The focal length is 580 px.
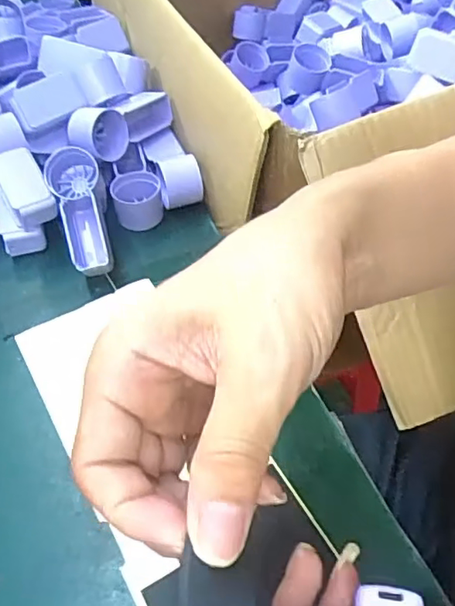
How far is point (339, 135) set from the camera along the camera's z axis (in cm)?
36.9

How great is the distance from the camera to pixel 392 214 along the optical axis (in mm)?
239

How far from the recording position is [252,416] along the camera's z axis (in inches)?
6.87

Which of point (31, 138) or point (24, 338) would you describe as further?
point (31, 138)

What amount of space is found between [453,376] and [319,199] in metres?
0.232

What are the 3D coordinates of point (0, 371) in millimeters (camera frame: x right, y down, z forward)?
(-158, 48, 392)

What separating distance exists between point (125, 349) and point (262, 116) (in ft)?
0.810

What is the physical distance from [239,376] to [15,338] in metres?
0.276

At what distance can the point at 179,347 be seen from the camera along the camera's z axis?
0.192 metres

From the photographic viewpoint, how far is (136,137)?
0.488m

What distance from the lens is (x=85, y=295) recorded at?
0.434 meters

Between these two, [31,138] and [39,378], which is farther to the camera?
[31,138]

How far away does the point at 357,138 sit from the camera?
37.4cm

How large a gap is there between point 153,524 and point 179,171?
350mm

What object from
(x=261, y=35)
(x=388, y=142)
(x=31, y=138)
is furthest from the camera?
(x=261, y=35)

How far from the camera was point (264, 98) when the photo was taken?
649mm

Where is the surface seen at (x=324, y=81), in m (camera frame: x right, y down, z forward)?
(0.097, -0.220, 0.592)

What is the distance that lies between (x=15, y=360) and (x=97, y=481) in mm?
236

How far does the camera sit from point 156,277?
44.5cm

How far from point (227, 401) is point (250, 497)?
0.030 m

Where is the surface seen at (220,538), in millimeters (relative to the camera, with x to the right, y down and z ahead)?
(-2, 71, 170)

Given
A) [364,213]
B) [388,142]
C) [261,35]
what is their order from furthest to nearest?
[261,35] > [388,142] > [364,213]

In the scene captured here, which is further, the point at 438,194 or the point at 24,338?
the point at 24,338
